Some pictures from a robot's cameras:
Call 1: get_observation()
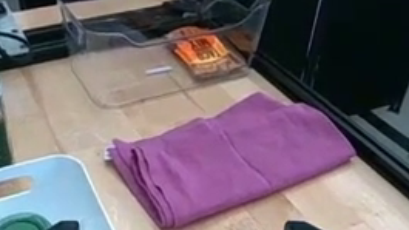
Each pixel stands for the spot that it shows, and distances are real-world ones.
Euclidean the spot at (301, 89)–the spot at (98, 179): 28.9 cm
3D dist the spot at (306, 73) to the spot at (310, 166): 138.1 cm
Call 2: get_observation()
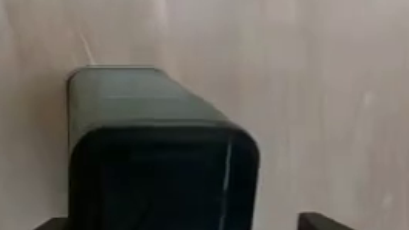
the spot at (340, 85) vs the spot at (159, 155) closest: The spot at (159, 155)
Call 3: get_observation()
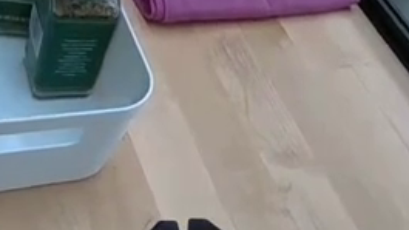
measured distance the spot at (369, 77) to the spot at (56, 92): 29.2 cm
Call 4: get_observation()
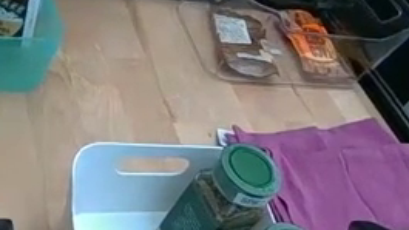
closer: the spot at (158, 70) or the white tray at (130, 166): The white tray at (130, 166)
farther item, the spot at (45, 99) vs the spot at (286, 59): The spot at (286, 59)
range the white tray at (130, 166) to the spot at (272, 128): 22.6 cm
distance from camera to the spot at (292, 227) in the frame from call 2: 18.1 cm
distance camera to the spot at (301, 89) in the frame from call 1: 65.6 cm
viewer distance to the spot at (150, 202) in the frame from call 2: 8.0 cm
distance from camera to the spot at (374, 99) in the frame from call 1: 214.8 cm
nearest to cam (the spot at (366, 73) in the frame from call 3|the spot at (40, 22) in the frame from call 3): The spot at (40, 22) in the frame from call 3
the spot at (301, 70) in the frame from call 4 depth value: 61.5 cm
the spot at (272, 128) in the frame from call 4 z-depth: 55.6 cm
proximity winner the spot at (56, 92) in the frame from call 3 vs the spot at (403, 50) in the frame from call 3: The spot at (56, 92) in the frame from call 3
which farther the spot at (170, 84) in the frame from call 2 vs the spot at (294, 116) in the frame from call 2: The spot at (294, 116) in the frame from call 2
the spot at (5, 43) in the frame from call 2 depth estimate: 14.4 cm
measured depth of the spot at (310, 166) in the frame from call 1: 54.5 cm
